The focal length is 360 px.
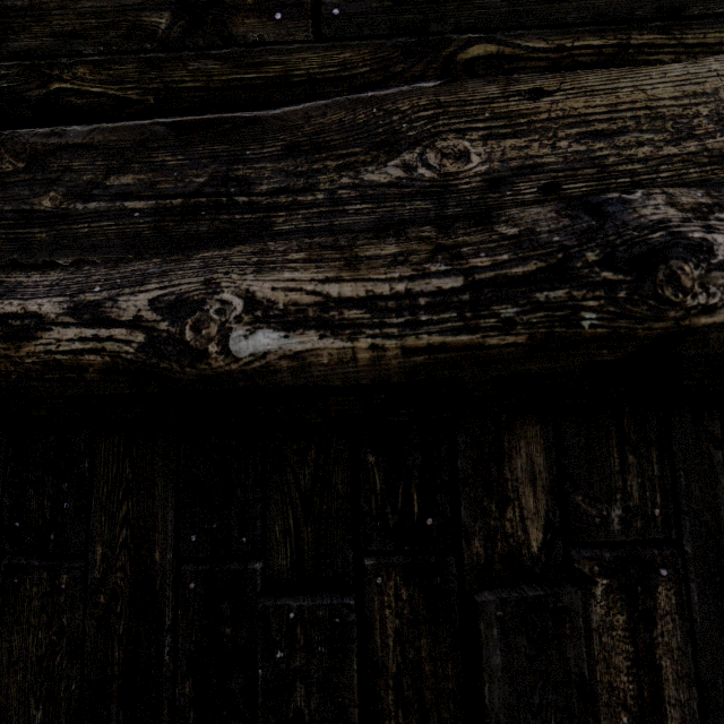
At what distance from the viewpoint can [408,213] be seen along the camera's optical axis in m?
0.90

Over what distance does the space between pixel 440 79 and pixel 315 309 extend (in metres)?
0.70

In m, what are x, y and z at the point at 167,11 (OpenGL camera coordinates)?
(-0.56, 1.02, -1.05)

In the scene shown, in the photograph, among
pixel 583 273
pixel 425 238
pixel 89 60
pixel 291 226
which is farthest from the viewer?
pixel 89 60

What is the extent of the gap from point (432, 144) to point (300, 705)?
53.1 inches

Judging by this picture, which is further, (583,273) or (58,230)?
(58,230)

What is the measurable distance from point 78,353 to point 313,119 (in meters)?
0.84

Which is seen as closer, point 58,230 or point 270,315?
point 270,315

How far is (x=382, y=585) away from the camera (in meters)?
0.84

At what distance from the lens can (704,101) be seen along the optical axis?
2.81ft

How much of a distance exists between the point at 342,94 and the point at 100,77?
0.73 metres

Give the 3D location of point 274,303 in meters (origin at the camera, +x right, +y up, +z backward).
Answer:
(-0.19, 0.13, -0.80)

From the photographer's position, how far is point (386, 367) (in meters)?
0.77

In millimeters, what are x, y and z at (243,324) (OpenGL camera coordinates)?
(-262, 84, -801)

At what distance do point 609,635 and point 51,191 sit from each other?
5.83 ft

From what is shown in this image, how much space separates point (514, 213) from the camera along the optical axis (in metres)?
0.85

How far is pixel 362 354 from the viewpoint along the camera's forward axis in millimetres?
770

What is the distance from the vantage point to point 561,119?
884 mm

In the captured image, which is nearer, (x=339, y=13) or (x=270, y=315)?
(x=270, y=315)

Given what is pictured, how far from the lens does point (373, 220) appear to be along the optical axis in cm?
91

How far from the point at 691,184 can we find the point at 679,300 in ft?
1.15

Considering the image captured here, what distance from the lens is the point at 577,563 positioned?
801 mm

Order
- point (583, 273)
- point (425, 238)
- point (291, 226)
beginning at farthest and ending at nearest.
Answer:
1. point (291, 226)
2. point (425, 238)
3. point (583, 273)
